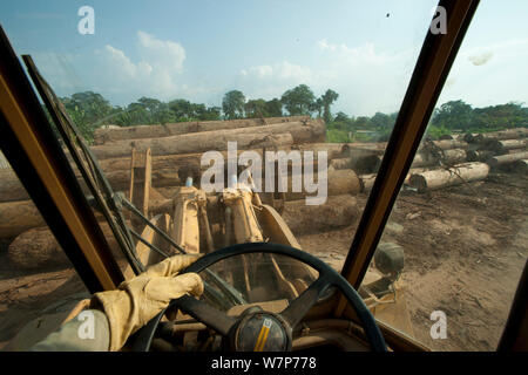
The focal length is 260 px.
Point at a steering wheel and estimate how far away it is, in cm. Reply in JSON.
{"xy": [259, 320], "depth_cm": 49.6}
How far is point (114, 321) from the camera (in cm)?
46.4
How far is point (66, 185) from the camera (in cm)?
49.6
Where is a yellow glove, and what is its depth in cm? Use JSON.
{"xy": [147, 297], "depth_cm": 50.4}
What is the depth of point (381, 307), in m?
0.710
